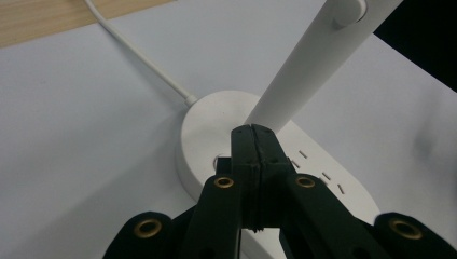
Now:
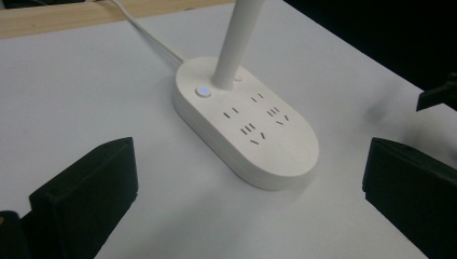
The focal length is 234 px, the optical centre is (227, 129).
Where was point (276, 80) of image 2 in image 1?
[307, 106]
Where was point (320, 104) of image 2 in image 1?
[362, 138]
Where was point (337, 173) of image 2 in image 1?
hidden
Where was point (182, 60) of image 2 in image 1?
[186, 98]
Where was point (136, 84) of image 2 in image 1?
[118, 142]
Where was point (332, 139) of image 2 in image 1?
[384, 195]
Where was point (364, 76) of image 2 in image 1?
[402, 86]
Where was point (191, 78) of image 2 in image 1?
[204, 138]
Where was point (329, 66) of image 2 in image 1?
[363, 76]
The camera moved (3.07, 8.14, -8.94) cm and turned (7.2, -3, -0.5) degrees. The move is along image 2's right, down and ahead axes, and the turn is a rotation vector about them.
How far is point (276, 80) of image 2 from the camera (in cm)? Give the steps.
Match in image 1: (307, 106)
Lens distortion: small
Corrected for the turn = (307, 106) rotated by (-7.2, 3, 0.5) degrees = (321, 136)
Disparity in y = 136 − 80 = 56 px
Pixels from centre = 136 − 129 = 7 px
Depth = (focal length × move down − pixels from centre × move ahead) / disparity = (234 × 8.14 − 7 × (-8.94)) / 56 = (1904.76 − (-62.58)) / 56 = 1967.34 / 56 = 35.1 cm
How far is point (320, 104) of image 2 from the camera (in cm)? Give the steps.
Match in image 1: (362, 138)
Lens distortion: small
Corrected for the turn = (362, 138) rotated by (-7.2, 3, 0.5) degrees = (381, 170)
Disparity in y = 170 − 104 = 66 px
Pixels from centre = 170 − 129 = 41 px
Depth = (focal length × move down − pixels from centre × move ahead) / disparity = (234 × 8.14 − 41 × (-8.94)) / 66 = (1904.76 − (-366.54)) / 66 = 2271.3 / 66 = 34.4 cm
